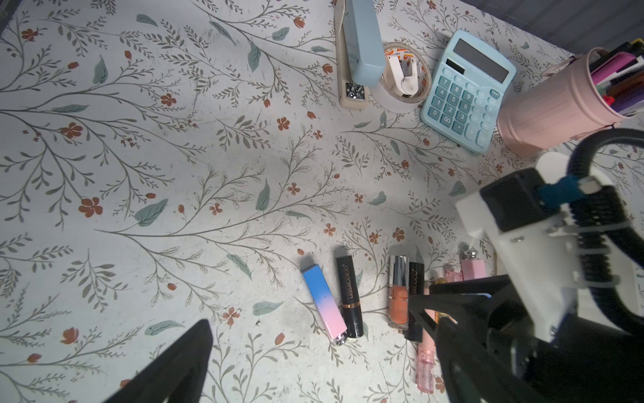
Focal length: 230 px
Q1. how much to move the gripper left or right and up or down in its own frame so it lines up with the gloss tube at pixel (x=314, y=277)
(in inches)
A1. 0.3 in to the left, 3.3 in down

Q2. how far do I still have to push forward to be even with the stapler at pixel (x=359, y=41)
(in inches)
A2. around 9.6 in

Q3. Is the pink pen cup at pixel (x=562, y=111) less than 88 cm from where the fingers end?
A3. yes

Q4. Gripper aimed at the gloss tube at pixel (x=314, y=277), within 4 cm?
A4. no

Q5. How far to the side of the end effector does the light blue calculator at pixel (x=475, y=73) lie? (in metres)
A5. 0.238 m to the right

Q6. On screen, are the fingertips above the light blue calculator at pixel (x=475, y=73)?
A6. no

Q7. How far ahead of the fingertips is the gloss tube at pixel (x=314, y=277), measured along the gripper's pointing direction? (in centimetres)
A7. around 11.3 cm

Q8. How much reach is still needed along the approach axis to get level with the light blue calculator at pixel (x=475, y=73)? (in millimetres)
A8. around 332 mm

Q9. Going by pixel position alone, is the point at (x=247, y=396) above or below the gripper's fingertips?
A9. below

